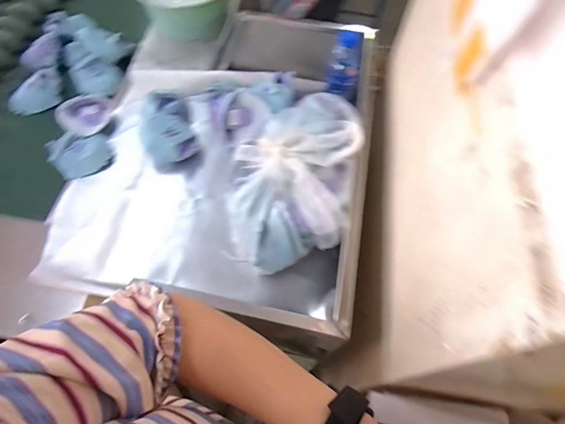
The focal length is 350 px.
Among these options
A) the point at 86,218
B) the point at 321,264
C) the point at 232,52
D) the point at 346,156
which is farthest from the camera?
the point at 232,52

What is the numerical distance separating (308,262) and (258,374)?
0.449 m

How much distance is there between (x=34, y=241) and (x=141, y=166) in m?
0.364

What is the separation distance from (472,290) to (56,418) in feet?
1.070

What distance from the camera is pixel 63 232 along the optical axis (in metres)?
0.752

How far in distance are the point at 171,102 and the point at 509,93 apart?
0.771 m

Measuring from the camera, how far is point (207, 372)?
258mm

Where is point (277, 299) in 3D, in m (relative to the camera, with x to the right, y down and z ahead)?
(-0.011, 0.177, 0.684)

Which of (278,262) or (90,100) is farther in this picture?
(90,100)

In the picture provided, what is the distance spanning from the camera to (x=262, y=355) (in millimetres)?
272

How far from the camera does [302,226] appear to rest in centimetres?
60.2

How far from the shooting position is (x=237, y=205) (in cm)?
66.7

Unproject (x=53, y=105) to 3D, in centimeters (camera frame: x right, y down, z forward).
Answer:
(-66.5, -30.8, 99.2)

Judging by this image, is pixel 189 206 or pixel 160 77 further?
pixel 160 77

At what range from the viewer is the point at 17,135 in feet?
3.144

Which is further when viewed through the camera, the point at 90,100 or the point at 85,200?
the point at 90,100

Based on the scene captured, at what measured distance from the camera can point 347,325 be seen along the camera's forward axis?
474mm

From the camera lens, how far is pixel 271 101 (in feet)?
2.890

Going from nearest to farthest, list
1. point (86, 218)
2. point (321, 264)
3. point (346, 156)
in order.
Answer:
point (346, 156), point (321, 264), point (86, 218)

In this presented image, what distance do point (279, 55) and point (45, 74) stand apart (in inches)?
26.18

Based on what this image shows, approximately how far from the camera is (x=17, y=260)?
851mm

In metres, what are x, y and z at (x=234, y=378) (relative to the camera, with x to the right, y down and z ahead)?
(-0.037, 0.129, 0.260)

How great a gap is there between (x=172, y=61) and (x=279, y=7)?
39.3cm
